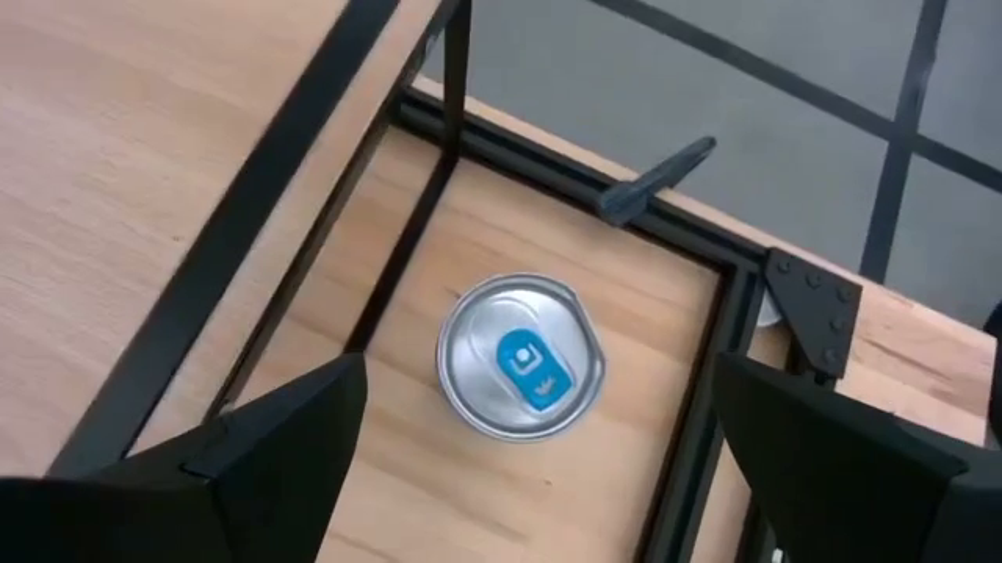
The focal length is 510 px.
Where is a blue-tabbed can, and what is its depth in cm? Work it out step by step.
Location: (520, 376)
Endpoints: (481, 284), (555, 432)
Size in the image = sqrt((555 - 481)^2 + (432 - 284)^2) = 165 px
Real size ≈ 5.1 cm
Depth = focal length * real size / size in the image = 510 * 5.1 / 165 = 15.8 cm
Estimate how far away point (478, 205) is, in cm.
31.3
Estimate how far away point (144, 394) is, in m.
0.127
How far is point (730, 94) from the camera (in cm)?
137.5
